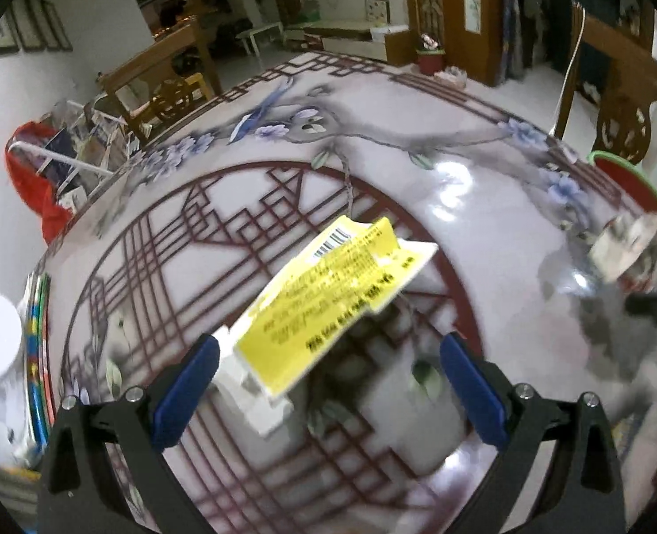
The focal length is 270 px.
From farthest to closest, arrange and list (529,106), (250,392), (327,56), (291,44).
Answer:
1. (291,44)
2. (529,106)
3. (327,56)
4. (250,392)

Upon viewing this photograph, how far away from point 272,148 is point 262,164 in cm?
2.9

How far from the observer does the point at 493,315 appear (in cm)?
15.0

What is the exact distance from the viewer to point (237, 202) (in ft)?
0.814

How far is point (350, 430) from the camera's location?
13.6 cm

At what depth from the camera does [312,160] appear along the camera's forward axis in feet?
0.834

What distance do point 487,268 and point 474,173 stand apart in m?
0.097

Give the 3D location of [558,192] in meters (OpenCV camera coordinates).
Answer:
(0.215, -0.068, 0.180)

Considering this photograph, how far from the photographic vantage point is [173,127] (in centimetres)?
41.2

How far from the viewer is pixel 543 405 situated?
0.055m

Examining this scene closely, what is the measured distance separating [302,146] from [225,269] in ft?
0.505

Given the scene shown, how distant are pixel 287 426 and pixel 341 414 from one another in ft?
0.111

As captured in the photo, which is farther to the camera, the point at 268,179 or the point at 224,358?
the point at 268,179

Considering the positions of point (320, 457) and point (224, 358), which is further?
point (224, 358)

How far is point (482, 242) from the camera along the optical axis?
6.91 inches

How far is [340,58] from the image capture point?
0.410 m

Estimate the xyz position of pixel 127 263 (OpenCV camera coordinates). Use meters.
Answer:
(-0.227, -0.002, 0.246)

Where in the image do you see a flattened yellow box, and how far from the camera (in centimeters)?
[328, 299], 13.4 centimeters
